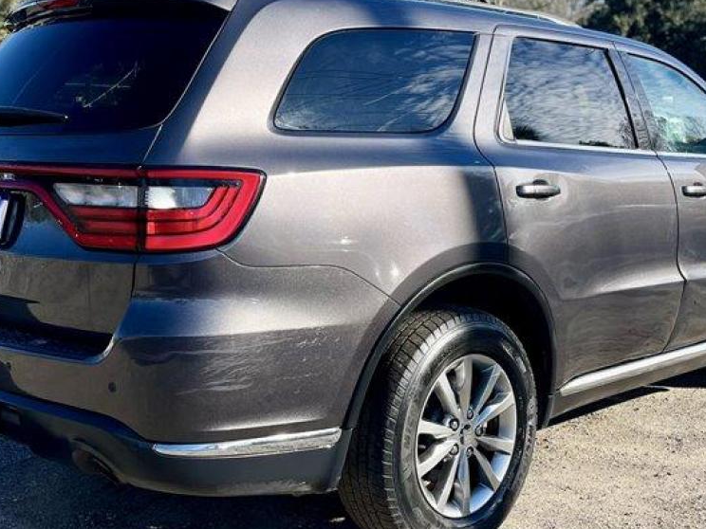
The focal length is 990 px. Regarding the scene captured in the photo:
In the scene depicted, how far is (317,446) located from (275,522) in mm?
869

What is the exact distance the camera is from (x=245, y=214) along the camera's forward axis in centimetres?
272

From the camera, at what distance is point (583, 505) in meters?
3.78

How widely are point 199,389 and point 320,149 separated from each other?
0.76m

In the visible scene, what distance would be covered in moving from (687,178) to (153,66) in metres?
2.43

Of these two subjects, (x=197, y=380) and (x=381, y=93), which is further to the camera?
(x=381, y=93)

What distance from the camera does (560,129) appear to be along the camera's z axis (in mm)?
3743

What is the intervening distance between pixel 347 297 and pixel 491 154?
2.69 feet

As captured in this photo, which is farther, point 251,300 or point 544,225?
point 544,225

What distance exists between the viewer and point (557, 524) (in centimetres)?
362

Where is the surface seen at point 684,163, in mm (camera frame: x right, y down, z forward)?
(1448, -441, 4281)

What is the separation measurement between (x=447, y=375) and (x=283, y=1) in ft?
4.28

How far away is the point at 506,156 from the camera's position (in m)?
3.40

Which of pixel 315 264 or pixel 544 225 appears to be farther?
pixel 544 225

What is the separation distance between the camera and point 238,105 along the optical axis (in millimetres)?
2819

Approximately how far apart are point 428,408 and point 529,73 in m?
1.33

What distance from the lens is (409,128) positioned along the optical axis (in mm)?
3181

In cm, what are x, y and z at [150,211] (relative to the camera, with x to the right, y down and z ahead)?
(-54, -14, 269)

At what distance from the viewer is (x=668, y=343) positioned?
4.22 m

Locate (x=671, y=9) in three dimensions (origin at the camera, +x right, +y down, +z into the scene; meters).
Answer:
(13.21, -10.58, 40.10)

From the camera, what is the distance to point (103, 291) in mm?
2768
